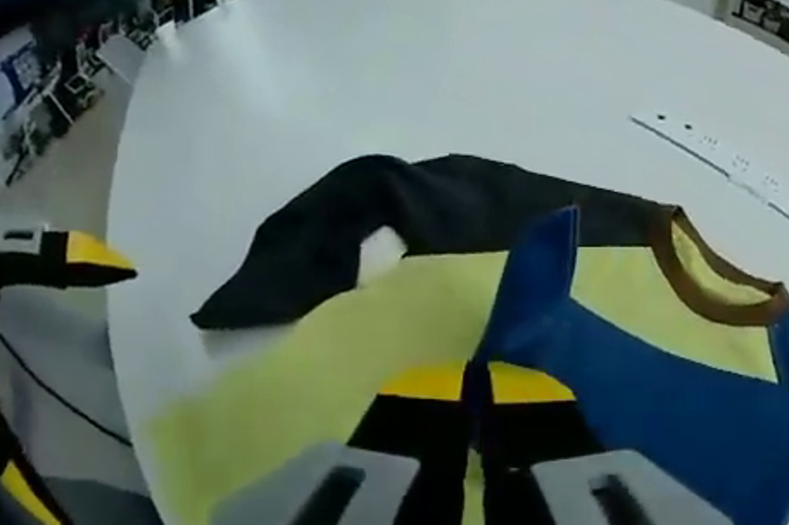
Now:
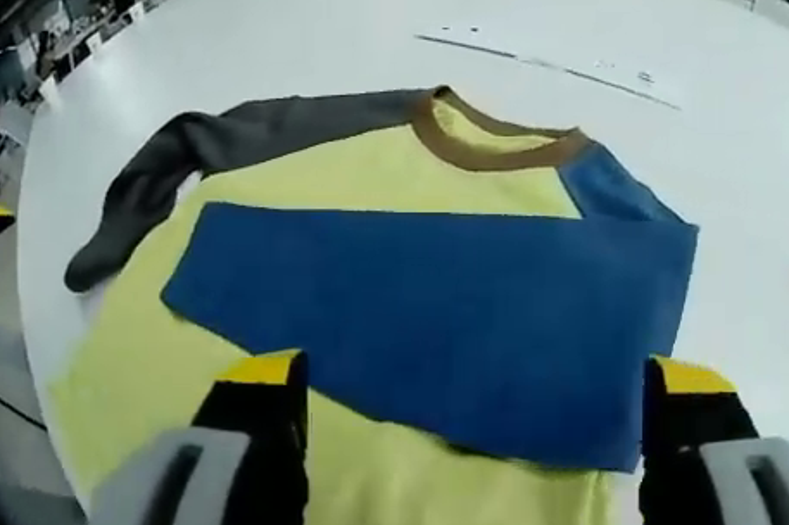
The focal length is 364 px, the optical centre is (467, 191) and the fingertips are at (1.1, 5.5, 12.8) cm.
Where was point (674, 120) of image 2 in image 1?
out of view
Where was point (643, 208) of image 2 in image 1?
out of view
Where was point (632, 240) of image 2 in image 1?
out of view
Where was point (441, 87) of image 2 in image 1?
[675, 208]
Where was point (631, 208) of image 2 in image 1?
out of view
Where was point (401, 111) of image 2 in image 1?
[642, 229]
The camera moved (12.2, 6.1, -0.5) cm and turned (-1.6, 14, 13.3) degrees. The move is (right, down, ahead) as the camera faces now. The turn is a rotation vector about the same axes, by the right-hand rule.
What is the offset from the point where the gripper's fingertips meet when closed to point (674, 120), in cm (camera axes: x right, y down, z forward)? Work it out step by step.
In image 1: out of view, so can't triangulate
Depth by eye ≈ 28.5 cm
Right of the camera ≈ 18.6 cm
Down from the camera ≈ -6.4 cm
Offset = (right, down, depth) − fingertips = (18.6, -6.4, 28.5) − (1.1, 5.5, 12.8) = (17.5, -11.9, 15.7) cm
If I closed now, would that point be between the fingertips? no
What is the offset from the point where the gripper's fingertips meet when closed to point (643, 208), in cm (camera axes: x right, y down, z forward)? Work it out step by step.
In image 1: out of view, so can't triangulate
Depth by eye ≈ 21.3 cm
Right of the camera ≈ 11.2 cm
Down from the camera ≈ 1.1 cm
Offset = (right, down, depth) − fingertips = (11.2, 1.1, 21.3) − (1.1, 5.5, 12.8) = (10.1, -4.4, 8.5) cm
If I closed now, would that point be between the fingertips? no
